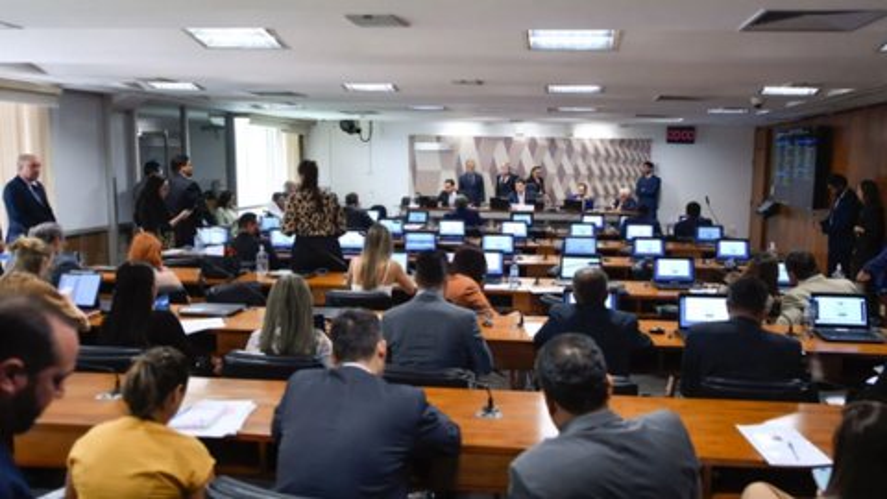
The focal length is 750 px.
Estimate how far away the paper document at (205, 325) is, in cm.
466.4
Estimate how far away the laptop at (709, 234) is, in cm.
1006.2
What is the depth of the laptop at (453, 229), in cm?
978.9
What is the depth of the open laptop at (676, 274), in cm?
675.0
